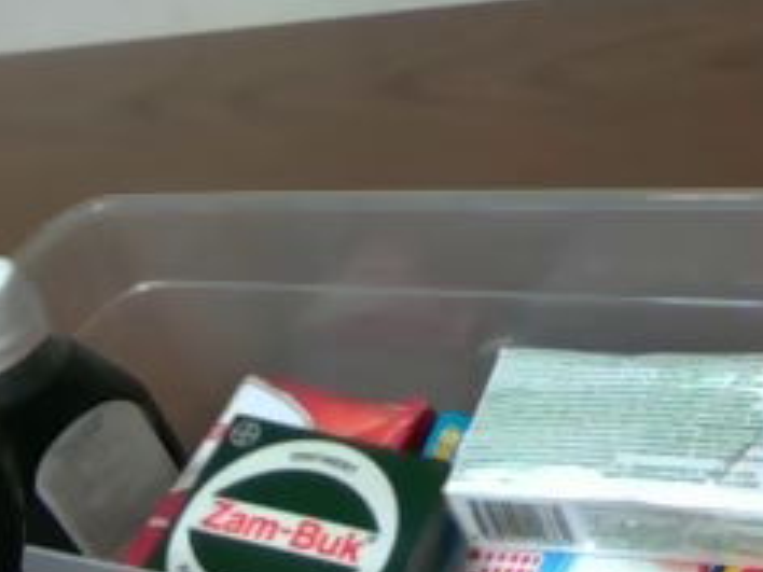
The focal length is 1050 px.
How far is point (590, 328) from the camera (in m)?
0.289
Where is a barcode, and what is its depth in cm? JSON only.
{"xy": [512, 521], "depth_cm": 25.7}
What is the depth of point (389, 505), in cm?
25.4
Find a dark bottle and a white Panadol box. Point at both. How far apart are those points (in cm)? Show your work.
Dark bottle: at (79, 418), depth ≈ 29.3 cm
White Panadol box: at (761, 460), depth ≈ 23.7 cm
Difference in the image plane ≈ 17.9 cm
Depth difference = 29.3 - 23.7 = 5.6 cm
Distance = √(difference in the image plane² + depth difference²) = √(17.9² + 5.6²) = 18.8 cm
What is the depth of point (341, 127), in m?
0.571
